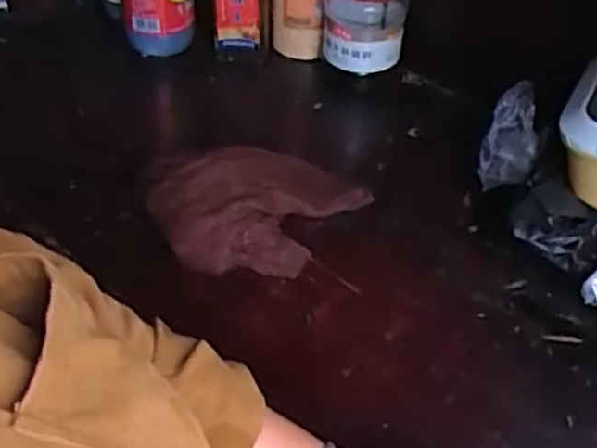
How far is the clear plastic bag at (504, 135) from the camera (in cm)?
68.3
